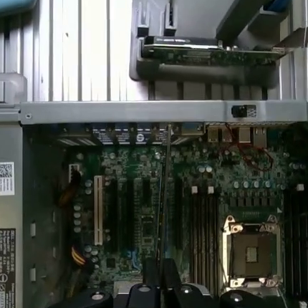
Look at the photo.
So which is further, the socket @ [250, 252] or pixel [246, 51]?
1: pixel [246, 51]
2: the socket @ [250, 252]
2
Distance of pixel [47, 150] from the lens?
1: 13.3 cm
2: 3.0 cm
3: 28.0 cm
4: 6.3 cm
3
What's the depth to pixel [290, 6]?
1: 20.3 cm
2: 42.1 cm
2
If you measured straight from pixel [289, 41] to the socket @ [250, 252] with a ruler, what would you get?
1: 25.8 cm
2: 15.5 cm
1
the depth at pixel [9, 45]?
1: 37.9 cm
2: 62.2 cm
1
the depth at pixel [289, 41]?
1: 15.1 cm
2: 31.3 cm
2
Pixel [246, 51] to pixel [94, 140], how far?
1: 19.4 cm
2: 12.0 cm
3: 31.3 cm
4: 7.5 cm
1
